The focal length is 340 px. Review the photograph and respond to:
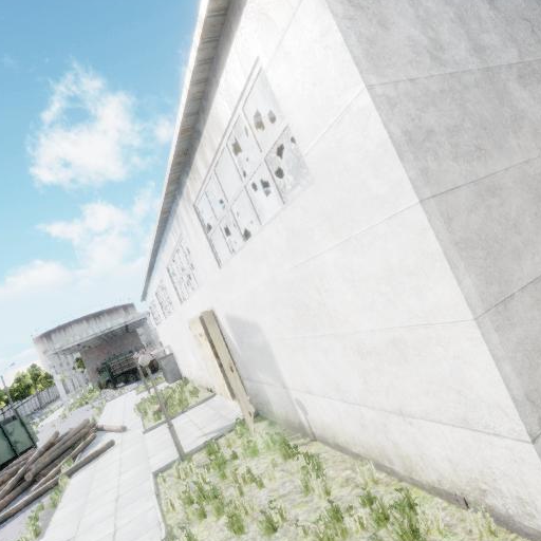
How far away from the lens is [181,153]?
885 cm

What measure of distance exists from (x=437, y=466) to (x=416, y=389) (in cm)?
119

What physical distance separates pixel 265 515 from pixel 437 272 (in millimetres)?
4949

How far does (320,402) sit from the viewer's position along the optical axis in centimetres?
719

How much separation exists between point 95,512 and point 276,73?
1153 cm

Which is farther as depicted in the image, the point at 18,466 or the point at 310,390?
the point at 18,466

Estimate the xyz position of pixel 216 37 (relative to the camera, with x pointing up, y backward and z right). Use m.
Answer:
(3.90, -5.71, -0.92)

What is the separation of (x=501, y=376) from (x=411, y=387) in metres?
1.34

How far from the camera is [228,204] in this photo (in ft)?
26.1

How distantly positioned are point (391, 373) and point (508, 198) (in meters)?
2.71

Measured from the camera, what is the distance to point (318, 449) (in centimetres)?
766

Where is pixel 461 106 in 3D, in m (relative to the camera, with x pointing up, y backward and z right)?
(2.01, -4.28, 2.33)

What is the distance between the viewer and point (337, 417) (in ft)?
22.2

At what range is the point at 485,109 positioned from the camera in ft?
14.6

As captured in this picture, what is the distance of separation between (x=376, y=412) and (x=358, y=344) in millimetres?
1219

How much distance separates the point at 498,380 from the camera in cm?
354

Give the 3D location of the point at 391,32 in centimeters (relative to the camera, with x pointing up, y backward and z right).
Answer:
(280, -408, 142)

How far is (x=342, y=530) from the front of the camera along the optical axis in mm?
4889

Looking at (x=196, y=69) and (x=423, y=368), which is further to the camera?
(x=196, y=69)

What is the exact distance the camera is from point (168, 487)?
28.9 ft

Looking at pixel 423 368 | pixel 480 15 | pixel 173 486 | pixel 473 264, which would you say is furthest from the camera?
pixel 173 486

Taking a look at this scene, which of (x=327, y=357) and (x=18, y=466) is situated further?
(x=18, y=466)

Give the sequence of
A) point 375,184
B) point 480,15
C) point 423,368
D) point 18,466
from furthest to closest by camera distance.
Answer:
point 18,466 > point 480,15 > point 423,368 > point 375,184
